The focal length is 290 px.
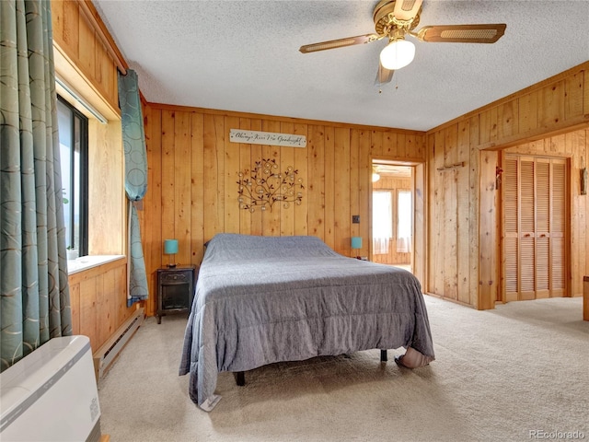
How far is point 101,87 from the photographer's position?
217 cm

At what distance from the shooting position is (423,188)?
14.9 feet

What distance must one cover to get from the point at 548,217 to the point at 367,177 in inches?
104

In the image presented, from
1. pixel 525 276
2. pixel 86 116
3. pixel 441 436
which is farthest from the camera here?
pixel 525 276

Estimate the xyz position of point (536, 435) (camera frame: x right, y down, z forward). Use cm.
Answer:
(120, 106, 145)

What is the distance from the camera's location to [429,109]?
3658 millimetres

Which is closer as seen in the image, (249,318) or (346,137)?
(249,318)

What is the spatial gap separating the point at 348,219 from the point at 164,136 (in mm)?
2637

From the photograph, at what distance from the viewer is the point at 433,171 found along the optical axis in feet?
14.7

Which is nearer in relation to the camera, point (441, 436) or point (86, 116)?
point (441, 436)

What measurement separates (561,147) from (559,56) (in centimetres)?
238

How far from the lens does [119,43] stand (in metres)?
2.32

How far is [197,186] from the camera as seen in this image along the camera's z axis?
3.62 metres

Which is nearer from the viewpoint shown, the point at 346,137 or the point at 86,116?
the point at 86,116

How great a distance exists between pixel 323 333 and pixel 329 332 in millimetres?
42

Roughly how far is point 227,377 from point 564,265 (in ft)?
16.3

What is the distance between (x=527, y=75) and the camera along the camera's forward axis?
9.21ft

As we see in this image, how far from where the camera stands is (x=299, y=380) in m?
1.96

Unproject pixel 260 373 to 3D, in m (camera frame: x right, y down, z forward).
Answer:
(-0.24, 1.07, 2.05)

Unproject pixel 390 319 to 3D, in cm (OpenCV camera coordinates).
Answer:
(66, 68, 200)

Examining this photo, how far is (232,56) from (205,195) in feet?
5.53

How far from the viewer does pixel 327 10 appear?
1.94 m

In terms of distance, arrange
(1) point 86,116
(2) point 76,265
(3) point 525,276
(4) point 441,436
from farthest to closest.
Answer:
(3) point 525,276 → (1) point 86,116 → (2) point 76,265 → (4) point 441,436
